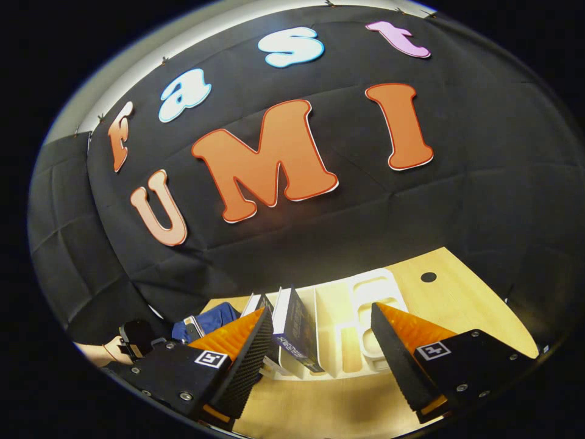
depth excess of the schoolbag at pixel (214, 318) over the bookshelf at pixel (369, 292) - 15.1 cm
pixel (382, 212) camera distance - 55.4 cm
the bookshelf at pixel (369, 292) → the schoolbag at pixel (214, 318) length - 49.4 cm
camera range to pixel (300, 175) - 51.9 cm
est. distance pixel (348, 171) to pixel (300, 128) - 19.0 cm
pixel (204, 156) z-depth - 51.2 cm
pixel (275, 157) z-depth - 50.3 cm
